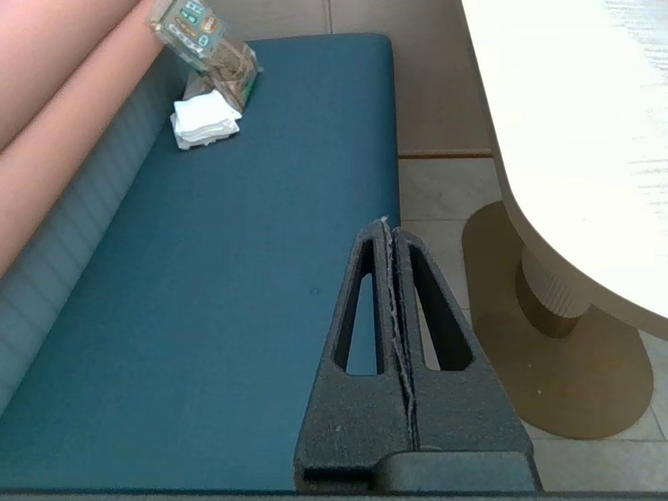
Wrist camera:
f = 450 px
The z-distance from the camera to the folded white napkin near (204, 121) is 95.9 cm.
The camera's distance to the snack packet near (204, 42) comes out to 98.9 cm.
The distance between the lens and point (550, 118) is 42.5 cm.
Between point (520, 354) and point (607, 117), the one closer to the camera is point (607, 117).
